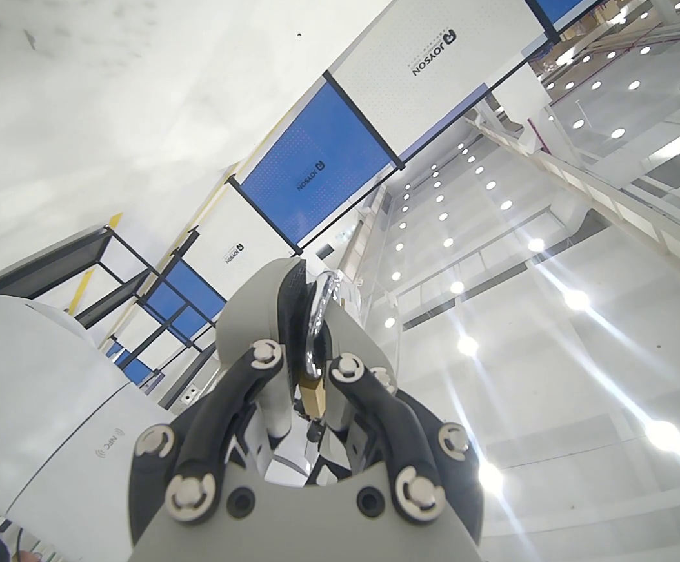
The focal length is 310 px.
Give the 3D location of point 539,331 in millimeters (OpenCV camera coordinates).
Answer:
(2792, 710, 4434)

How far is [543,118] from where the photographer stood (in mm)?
4644

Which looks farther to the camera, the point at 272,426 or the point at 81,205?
the point at 81,205

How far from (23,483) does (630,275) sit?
5.56 m

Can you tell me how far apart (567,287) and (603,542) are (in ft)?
10.17

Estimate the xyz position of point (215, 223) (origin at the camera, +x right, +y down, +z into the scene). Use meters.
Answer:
(-1.707, -0.794, 4.116)

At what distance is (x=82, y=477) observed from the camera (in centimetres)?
32.5

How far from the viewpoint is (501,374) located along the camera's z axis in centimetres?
453.1

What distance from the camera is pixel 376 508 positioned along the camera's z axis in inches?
2.40

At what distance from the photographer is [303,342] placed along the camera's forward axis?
110mm

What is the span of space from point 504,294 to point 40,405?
545.2 centimetres

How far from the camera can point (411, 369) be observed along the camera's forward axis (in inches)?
214.12

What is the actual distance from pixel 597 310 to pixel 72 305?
6.03m

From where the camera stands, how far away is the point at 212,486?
5.6 cm

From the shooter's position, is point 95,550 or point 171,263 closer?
point 95,550

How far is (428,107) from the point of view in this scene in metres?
2.90

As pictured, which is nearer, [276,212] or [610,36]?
[276,212]
